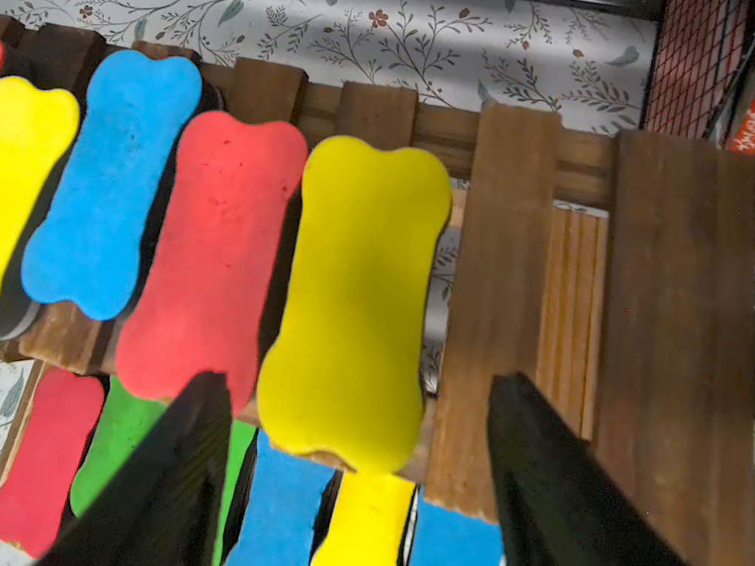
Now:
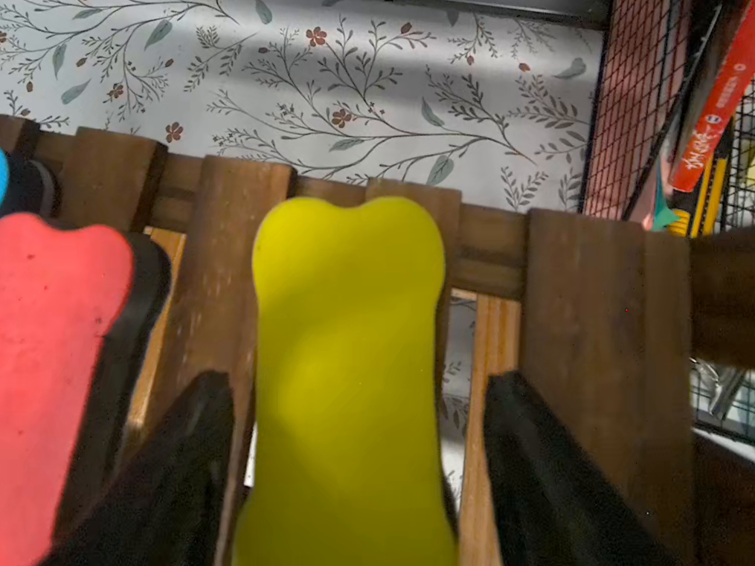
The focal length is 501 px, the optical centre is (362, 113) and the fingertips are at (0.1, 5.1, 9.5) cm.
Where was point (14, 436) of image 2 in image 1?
[224, 268]
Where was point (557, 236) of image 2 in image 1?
[643, 150]
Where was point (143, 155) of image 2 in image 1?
[293, 81]
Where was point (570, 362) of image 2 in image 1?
[653, 248]
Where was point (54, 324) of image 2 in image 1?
[250, 191]
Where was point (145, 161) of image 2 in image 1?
[295, 85]
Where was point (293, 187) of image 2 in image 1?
[417, 109]
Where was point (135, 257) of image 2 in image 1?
[308, 146]
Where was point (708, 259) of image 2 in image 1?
out of view
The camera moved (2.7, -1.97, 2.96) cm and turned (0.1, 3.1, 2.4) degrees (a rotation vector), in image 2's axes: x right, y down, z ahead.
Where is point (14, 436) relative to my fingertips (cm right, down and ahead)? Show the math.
Same point in image 1: (224, 268)
Lens distortion: small
Without the rotation = (224, 268) rotated by (-0.1, -3.1, -2.4) degrees = (201, 278)
Shift in x = 201 - 14 = 187 px
Pixels from centre = 201 - 362 = -161 px
Depth = (focal length * move right - pixels from centre * move ahead) / shift = (501 * 2.7 - (-161) * 2.96) / 187 = (1352.7 - (-476.56)) / 187 = 1829.26 / 187 = 9.8 cm
Right of the camera: about -6.8 cm
Down from the camera: about 5.9 cm
From the fingertips = (right, down, depth) - fingertips = (-6.8, 5.9, 9.8) - (0.1, 5.1, 9.5) = (-6.9, 0.8, 0.3) cm
Would closing now pinch that exact spot? no
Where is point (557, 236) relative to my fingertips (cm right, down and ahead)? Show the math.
Same point in image 1: (643, 150)
Lens distortion: small
Without the rotation = (643, 150) rotated by (-0.1, -3.1, -2.4) degrees = (610, 139)
Shift in y = 139 - 236 = -97 px
Pixels from centre = 139 - 113 = 26 px
Depth = (focal length * move down - pixels from centre * move ahead) / shift = (501 * (-1.97) - 26 * 2.96) / (-97) = (-986.97 - 76.96) / (-97) = -1063.93 / (-97) = 11.0 cm
Right of the camera: about 4.2 cm
Down from the camera: about 2.5 cm
From the fingertips = (right, down, depth) - fingertips = (4.2, 2.5, 11.0) - (0.1, 5.1, 9.5) = (4.1, -2.6, 1.5) cm
Would closing now pinch that exact spot? no
